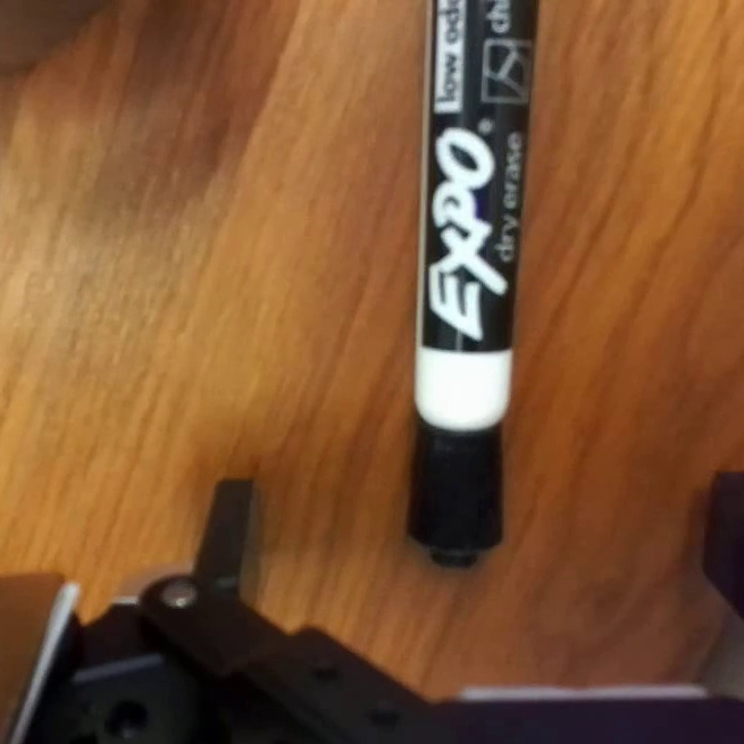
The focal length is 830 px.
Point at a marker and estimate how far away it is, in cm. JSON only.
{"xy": [473, 228], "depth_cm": 13.7}
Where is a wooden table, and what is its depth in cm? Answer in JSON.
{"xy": [159, 331], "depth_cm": 15.5}
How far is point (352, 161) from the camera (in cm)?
14.7
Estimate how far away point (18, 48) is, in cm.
13.1
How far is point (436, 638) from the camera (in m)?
0.17
